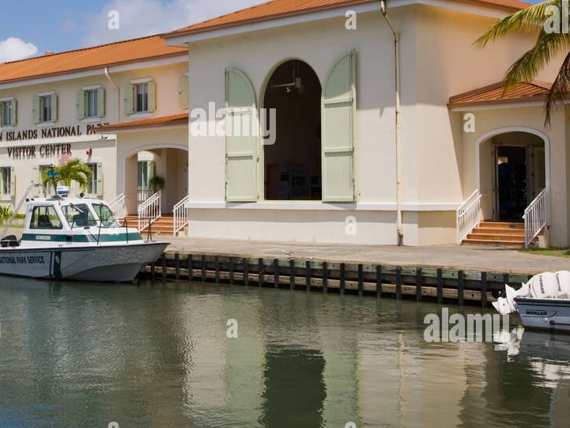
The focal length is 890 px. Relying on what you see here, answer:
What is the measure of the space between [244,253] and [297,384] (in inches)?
442

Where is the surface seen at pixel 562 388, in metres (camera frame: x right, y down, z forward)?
(3.67, 2.30, 12.24)

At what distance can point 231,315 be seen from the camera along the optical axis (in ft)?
60.9

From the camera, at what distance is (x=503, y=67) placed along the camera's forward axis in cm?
2750

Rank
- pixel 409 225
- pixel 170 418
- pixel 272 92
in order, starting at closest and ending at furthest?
pixel 170 418, pixel 409 225, pixel 272 92

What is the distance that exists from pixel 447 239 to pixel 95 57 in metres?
21.3

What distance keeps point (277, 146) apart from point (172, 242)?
7.90m

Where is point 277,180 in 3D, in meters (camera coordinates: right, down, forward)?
(-0.27, -1.23, 33.03)

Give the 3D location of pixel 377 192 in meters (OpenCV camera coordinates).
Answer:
(2.58, -0.61, 25.26)

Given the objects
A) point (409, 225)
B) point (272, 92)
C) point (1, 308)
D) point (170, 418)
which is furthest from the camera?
point (272, 92)

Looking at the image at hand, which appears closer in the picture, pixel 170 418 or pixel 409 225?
pixel 170 418

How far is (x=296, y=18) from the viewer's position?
26158mm

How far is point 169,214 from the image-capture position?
115ft

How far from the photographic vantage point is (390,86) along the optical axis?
24826 mm

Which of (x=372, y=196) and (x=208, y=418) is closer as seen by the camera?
(x=208, y=418)

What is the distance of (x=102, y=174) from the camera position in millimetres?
36561

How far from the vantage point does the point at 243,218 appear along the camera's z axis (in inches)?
1118

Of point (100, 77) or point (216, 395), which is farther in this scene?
point (100, 77)

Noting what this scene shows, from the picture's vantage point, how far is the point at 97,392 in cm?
1207

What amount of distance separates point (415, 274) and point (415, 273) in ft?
0.12

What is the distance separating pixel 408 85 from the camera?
2444 centimetres

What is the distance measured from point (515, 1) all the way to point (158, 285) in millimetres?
15576

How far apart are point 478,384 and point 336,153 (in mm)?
14179
